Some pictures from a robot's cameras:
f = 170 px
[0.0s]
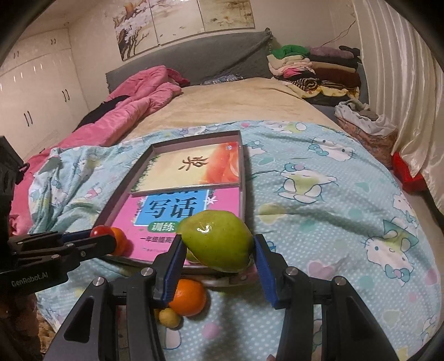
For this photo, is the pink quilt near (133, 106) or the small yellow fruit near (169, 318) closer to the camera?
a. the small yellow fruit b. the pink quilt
a
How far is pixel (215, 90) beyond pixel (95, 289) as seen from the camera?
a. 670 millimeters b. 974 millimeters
b
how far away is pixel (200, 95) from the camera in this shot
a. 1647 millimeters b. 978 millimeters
b
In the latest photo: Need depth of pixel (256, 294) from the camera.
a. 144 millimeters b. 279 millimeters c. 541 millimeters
a
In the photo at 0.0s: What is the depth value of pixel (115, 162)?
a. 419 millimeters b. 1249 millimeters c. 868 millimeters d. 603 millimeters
a
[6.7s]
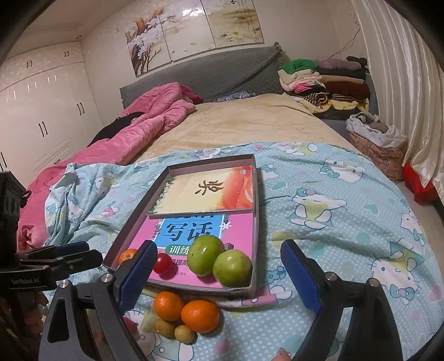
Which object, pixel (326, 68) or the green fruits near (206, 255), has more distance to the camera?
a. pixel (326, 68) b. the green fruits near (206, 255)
a
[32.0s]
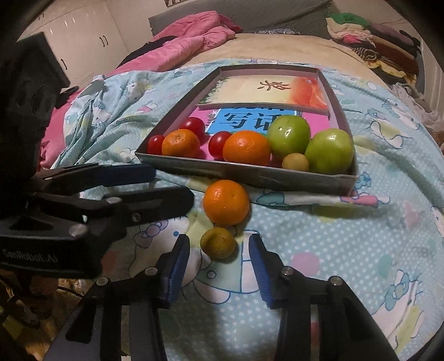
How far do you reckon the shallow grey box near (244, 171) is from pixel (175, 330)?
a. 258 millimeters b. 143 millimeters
b
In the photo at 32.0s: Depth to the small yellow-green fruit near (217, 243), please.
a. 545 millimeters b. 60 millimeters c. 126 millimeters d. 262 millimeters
c
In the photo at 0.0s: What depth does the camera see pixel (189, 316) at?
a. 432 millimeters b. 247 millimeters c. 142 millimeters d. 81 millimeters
c
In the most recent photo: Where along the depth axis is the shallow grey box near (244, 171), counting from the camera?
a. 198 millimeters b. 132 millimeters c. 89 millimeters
b
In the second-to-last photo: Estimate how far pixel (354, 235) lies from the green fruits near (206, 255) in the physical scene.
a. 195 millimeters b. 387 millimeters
a
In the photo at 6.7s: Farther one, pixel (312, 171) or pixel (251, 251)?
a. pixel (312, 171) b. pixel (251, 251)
a
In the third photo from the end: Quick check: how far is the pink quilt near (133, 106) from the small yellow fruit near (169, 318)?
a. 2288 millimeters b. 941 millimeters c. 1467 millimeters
b
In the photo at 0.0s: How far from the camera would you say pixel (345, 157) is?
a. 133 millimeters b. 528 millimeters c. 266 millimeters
c
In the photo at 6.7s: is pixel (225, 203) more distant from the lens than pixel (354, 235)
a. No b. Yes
b
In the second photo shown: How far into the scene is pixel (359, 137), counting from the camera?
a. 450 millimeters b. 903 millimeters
b
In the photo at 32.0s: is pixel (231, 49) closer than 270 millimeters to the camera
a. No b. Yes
a
